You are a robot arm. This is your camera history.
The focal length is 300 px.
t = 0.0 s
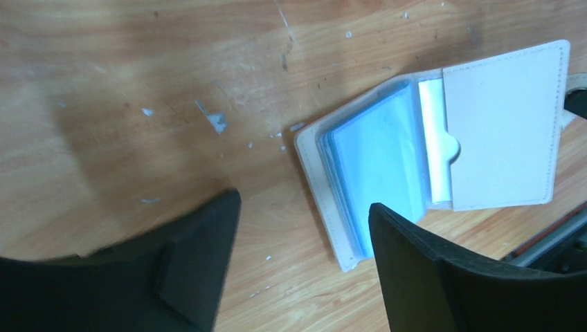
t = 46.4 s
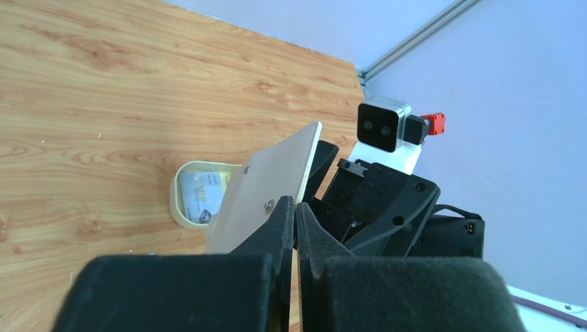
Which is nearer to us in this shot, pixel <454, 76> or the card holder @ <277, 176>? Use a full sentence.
Of the two, pixel <454, 76> and the card holder @ <277, 176>, the one nearest the camera is the card holder @ <277, 176>.
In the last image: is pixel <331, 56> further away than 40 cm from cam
Yep.
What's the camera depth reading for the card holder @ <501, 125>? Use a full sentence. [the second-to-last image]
The camera sees the card holder @ <501, 125> at a depth of 16.8 cm.
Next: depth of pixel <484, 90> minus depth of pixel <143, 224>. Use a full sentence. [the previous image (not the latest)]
How much farther pixel <484, 90> is than pixel <143, 224> from the camera: 2.5 cm.
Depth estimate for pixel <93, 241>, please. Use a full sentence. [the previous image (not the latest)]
The depth at pixel <93, 241> is 12.9 cm.
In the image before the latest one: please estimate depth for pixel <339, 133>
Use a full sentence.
Along the camera's viewing axis, pixel <339, 133> is 15.4 cm out.
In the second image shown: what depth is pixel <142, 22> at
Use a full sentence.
The camera is separated from pixel <142, 22> by 53.9 cm.
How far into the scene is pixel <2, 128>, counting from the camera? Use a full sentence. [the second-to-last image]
Pixel <2, 128> appears at a camera distance of 10.3 cm.
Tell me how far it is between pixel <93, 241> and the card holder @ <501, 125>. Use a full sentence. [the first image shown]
The distance from pixel <93, 241> to the card holder @ <501, 125> is 21.6 cm.
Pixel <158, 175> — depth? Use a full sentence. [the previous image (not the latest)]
Looking through the camera, pixel <158, 175> is about 13.2 cm away.
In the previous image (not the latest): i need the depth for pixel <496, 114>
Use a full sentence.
Relative to the camera, pixel <496, 114> sits at a depth of 16.6 cm.
